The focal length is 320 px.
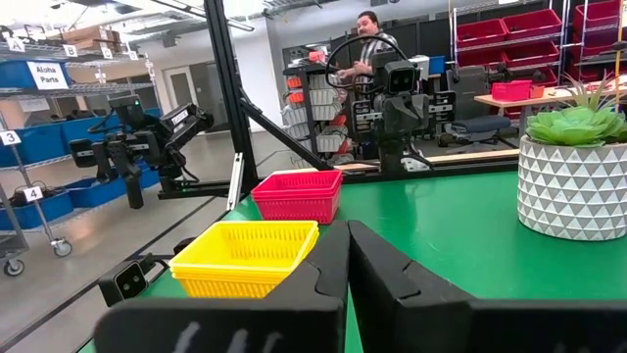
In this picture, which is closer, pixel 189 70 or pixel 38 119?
pixel 38 119

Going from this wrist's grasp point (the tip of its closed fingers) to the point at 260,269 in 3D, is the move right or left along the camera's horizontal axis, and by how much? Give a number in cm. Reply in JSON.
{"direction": "left", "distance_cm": 6.5}

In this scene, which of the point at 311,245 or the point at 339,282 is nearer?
the point at 339,282

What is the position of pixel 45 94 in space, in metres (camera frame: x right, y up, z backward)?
(-2.602, 0.805, -3.031)

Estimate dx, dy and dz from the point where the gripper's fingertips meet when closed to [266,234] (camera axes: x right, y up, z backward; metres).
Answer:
(-0.075, -0.058, -0.319)

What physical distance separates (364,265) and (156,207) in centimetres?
408.4

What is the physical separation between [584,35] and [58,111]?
5.703 metres

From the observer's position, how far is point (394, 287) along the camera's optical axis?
0.202 ft

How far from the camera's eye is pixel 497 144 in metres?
3.417

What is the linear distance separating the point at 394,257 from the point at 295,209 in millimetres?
488

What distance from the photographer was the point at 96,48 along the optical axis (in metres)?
3.581

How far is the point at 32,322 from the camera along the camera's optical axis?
1.912m

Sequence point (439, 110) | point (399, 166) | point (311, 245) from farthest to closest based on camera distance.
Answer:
point (399, 166) → point (439, 110) → point (311, 245)

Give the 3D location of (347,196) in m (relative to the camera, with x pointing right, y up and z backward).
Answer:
(0.070, -0.040, -0.678)

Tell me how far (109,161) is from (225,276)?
555 mm

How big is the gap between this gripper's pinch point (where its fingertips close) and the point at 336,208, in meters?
0.498

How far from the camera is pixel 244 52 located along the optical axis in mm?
4821

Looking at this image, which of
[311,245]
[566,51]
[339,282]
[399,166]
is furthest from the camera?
[566,51]

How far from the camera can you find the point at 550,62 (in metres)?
3.411

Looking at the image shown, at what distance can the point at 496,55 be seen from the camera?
3.579 m

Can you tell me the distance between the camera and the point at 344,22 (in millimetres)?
4489

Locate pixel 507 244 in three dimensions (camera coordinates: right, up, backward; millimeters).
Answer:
(256, -88, -417)

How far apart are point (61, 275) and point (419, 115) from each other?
3.032 m

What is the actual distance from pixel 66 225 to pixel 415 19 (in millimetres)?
4736

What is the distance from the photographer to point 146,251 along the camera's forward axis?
2.622 meters

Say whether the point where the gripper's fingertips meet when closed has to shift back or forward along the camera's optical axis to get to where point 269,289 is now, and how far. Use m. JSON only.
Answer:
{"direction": "forward", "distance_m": 0.212}

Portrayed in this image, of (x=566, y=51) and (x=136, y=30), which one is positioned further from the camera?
(x=136, y=30)
